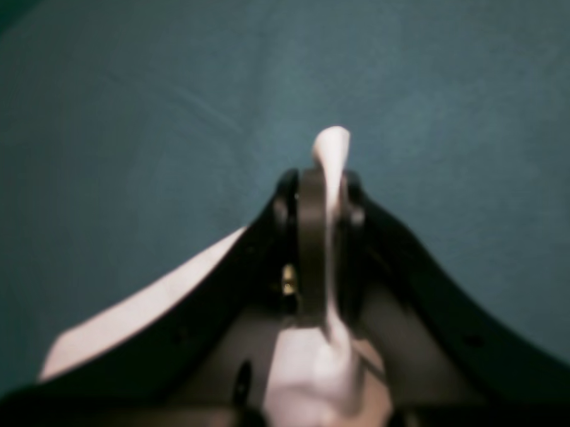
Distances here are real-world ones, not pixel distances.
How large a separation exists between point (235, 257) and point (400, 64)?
0.111 m

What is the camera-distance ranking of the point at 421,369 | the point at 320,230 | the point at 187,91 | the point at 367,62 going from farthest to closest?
the point at 187,91 → the point at 367,62 → the point at 320,230 → the point at 421,369

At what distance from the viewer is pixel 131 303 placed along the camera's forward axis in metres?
0.184

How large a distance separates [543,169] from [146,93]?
0.221 meters

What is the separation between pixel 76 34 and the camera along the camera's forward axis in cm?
30.7

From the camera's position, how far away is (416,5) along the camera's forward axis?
14.3 centimetres

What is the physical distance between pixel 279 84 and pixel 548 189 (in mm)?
126

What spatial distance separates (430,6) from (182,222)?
0.152m

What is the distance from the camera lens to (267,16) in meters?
0.191

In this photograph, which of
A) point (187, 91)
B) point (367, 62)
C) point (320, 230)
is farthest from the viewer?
point (187, 91)

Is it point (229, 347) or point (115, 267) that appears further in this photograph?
point (115, 267)

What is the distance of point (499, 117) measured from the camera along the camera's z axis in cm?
11.3

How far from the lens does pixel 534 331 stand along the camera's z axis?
0.092 metres

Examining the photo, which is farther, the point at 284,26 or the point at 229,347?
the point at 284,26

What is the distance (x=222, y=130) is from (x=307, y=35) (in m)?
0.064

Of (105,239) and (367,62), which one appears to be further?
(105,239)

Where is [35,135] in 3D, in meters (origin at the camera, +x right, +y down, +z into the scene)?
(-0.191, -0.061, 0.292)

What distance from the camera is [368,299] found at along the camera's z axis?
0.297ft

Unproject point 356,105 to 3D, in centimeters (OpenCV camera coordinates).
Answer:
(3.1, -4.7, 14.6)

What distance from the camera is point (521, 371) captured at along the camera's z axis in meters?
0.046

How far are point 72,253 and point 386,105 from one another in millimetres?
200

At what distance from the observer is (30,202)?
0.872 feet

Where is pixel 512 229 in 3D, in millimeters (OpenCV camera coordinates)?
(72, 5, 102)
